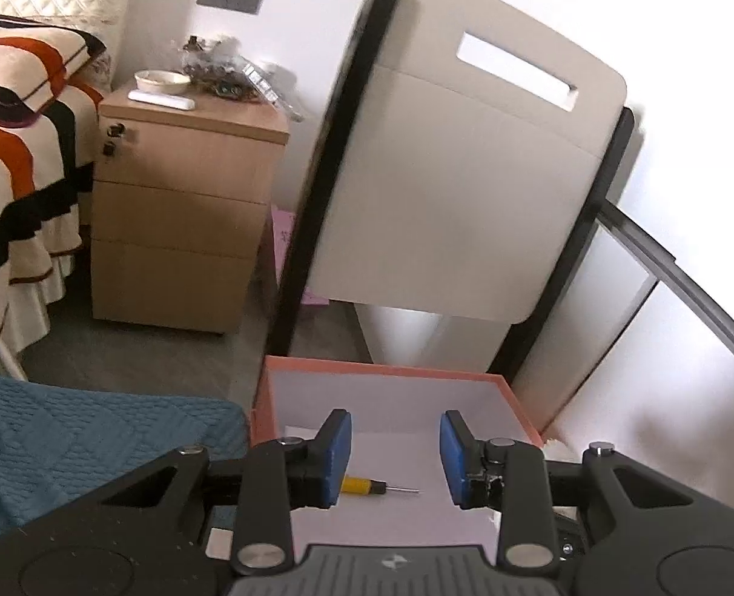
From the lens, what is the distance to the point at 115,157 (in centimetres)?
81.3

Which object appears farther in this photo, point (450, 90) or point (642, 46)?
point (642, 46)

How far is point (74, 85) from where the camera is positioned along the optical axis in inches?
32.68

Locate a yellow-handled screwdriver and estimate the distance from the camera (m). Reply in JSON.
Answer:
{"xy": [361, 485], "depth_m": 0.481}

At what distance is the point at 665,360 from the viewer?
40.6 centimetres

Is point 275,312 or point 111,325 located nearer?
point 275,312

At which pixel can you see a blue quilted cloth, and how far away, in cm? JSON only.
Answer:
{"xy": [64, 438], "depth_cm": 40.7}

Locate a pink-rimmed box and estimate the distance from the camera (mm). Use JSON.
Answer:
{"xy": [386, 374], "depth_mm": 520}

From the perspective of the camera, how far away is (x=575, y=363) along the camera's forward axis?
0.517 metres

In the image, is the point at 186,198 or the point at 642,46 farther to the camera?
the point at 186,198

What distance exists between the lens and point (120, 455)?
0.422m

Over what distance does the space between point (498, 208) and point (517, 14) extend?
8.26 inches

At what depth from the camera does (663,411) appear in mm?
399

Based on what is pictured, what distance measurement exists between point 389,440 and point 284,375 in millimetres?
182

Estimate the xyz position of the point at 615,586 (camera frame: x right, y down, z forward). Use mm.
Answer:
(33, 39, 46)

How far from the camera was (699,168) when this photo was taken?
392mm

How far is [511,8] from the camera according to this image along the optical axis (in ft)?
1.175

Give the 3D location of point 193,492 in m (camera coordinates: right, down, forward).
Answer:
(-0.034, 0.036, 0.076)

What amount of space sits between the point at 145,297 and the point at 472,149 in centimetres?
91.0

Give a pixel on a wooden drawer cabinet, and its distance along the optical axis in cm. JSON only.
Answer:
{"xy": [178, 208], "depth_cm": 92.8}

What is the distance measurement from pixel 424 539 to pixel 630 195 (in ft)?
1.589
